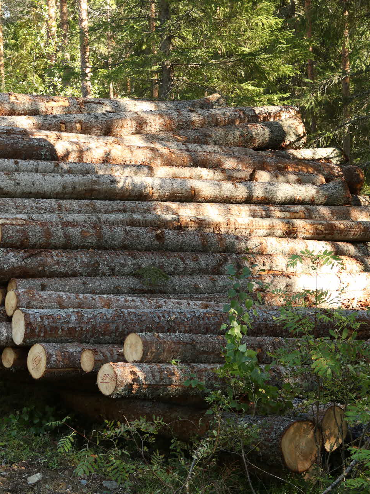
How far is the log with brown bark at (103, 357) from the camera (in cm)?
520.3
